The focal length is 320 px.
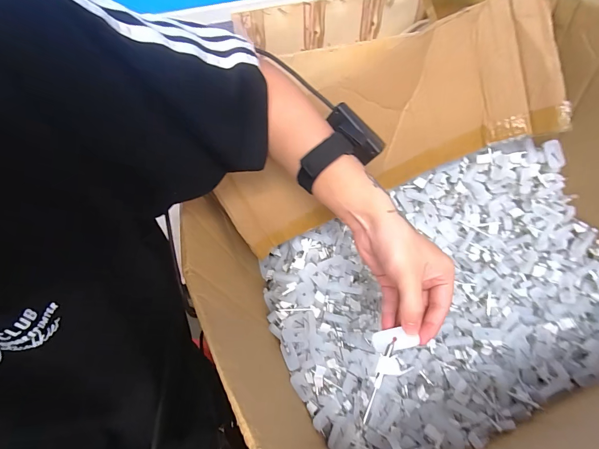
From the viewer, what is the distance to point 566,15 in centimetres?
38.4

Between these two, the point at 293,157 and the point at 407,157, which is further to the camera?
the point at 407,157

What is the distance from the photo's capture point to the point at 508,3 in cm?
40.1

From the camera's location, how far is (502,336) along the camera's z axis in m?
0.52

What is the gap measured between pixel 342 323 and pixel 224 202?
0.835ft

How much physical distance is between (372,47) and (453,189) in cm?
27.3

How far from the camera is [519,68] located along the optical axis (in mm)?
435

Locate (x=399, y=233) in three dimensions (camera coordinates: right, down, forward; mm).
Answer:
(95, 9, 306)

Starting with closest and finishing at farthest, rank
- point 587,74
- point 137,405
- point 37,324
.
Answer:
point 37,324
point 137,405
point 587,74

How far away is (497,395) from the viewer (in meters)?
0.48

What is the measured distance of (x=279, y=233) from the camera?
48.2 cm

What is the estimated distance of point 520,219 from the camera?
542 mm

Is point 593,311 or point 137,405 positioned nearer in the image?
point 137,405

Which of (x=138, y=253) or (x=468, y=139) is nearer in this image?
(x=138, y=253)

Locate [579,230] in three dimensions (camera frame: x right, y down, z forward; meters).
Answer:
(0.444, 0.010, 0.511)

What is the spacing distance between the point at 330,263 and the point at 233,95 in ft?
0.97

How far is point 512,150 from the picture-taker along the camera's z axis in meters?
0.51

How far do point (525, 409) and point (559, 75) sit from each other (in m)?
0.45

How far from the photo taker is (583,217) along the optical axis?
502 mm

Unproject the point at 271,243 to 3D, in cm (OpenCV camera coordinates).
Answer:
(-4.2, 2.8, 48.2)

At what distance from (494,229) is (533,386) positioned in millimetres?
246

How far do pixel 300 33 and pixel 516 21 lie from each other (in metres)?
0.33

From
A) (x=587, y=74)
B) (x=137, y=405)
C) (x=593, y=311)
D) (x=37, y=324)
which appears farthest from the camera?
(x=593, y=311)
